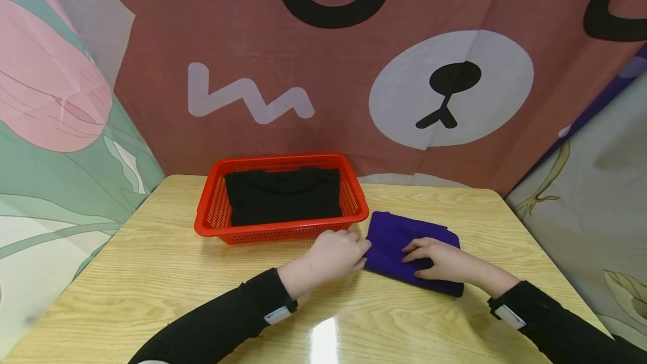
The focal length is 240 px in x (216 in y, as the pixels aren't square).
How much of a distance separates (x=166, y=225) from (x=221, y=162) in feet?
0.70

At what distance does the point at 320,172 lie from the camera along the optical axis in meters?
0.66

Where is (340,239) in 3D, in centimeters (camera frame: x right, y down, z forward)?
(3.3, 10.7, 40.4)

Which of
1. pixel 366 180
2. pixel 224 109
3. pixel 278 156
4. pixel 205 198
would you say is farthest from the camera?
pixel 366 180

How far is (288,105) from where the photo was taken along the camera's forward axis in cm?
54.7

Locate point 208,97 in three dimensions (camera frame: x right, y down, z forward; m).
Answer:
(-0.257, -0.213, 0.541)

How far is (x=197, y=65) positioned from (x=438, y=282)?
0.69m

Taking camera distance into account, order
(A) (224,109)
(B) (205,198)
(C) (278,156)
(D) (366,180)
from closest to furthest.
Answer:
(B) (205,198) < (A) (224,109) < (C) (278,156) < (D) (366,180)

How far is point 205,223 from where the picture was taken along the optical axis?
0.47m

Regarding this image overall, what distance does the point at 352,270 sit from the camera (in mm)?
386

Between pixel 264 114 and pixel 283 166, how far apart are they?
164mm

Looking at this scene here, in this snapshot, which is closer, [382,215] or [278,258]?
[278,258]

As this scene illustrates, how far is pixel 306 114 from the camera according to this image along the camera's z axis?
0.56 metres

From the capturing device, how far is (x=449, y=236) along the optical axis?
56.1 cm

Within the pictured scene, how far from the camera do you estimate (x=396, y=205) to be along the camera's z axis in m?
0.65

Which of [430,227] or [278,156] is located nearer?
[430,227]

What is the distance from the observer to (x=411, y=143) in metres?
0.60

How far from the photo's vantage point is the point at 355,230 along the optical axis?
1.902 feet

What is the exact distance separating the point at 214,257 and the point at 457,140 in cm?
64.8

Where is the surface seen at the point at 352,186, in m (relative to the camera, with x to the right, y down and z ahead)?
(0.073, 0.010, 0.559)

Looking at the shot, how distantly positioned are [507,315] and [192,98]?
0.73m

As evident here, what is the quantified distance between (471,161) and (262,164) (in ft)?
1.84
